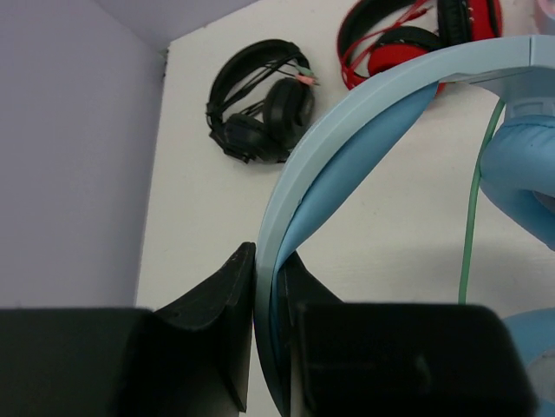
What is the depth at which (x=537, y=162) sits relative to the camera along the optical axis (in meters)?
0.128

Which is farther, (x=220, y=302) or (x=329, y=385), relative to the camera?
(x=220, y=302)

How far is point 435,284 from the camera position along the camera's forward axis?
33.9cm

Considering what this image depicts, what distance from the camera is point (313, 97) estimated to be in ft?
1.446

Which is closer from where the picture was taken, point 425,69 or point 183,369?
point 183,369

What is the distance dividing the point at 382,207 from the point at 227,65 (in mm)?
323

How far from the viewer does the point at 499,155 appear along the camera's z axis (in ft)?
0.463

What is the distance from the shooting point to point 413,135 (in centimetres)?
39.1

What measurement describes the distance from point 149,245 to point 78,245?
101 millimetres

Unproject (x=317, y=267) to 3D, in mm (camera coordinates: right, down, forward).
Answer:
(45, 64, 403)

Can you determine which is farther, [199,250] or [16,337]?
[199,250]

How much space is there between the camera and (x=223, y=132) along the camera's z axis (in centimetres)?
46.8

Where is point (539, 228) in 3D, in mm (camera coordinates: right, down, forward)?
(115, 7, 148)

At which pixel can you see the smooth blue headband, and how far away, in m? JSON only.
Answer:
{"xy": [364, 113], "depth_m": 0.104}

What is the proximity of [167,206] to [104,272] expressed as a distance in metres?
0.143

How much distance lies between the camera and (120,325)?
0.033m

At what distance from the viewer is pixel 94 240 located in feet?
1.729

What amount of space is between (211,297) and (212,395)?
0.025 metres
